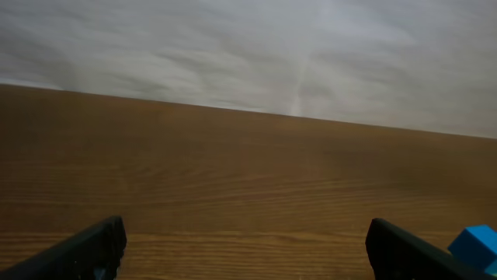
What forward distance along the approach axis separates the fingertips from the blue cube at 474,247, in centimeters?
10.6
